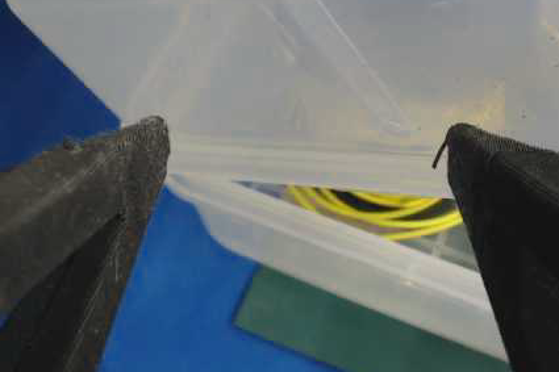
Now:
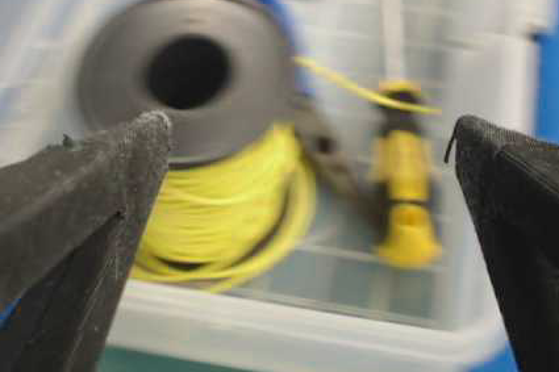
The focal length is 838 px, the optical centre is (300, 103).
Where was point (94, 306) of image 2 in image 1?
on the gripper
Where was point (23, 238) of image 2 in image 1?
on the gripper
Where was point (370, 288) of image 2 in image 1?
hidden
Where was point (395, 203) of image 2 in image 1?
out of view
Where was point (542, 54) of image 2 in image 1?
out of view
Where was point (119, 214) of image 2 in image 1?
on the gripper
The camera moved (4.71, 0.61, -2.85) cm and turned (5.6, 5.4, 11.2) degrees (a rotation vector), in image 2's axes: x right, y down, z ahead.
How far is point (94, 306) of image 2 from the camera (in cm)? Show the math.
Same point in image 1: it moves with the camera, so can't triangulate
Estimated depth ≈ 13.2 cm
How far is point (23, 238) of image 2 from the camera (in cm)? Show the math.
Same point in image 1: it moves with the camera, so can't triangulate
Estimated depth ≈ 10.3 cm
